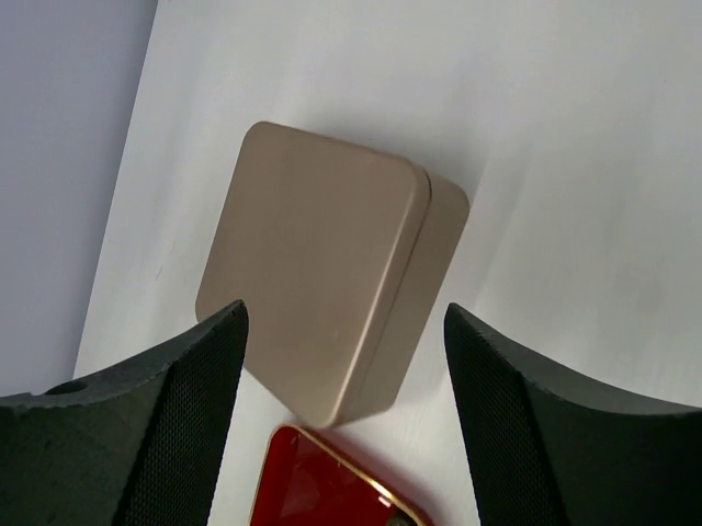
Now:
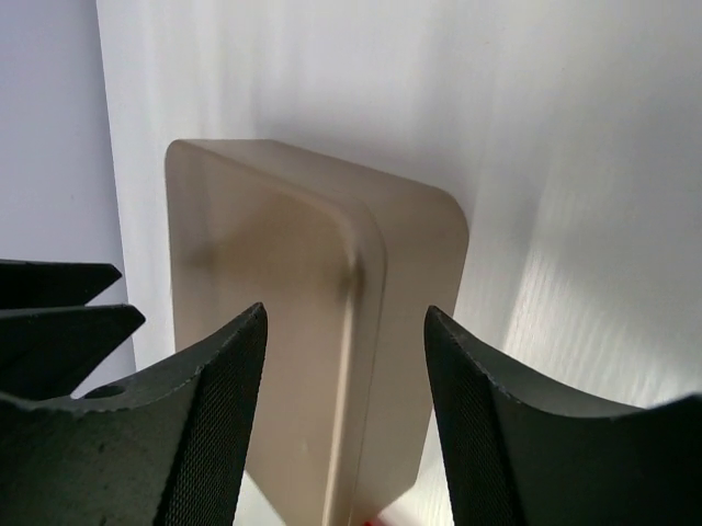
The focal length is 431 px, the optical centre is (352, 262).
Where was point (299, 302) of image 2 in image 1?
[368, 212]
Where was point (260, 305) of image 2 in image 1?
on the gripper
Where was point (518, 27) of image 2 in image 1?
[510, 91]
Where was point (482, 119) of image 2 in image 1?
[483, 136]
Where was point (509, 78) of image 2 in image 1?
[502, 115]
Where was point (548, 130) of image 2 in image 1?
[522, 144]
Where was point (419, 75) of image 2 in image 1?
[447, 109]
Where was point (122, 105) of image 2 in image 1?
[157, 112]
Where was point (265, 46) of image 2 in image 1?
[330, 82]
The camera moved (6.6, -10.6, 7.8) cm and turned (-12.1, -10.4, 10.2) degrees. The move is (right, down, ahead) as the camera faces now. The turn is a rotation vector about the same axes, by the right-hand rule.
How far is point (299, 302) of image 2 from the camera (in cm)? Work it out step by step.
Same point in image 1: (368, 212)
Lens distortion: small
Corrected for the turn = (368, 212) rotated by (12.1, 10.4, -10.2) degrees = (432, 104)
Parallax in y = 104 − 302 = -198 px
Pixels from centre = 104 − 262 = -158 px
Depth = (focal length × move down − pixels from centre × move ahead) ÷ parallax = (431 × (-10.6) − (-158) × 7.8) ÷ (-198) = (-4568.6 − (-1232.4)) ÷ (-198) = -3336.2 ÷ (-198) = 16.8 cm
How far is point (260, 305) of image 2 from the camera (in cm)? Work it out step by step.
Same point in image 1: it moves with the camera, so can't triangulate
Depth ≈ 14.3 cm
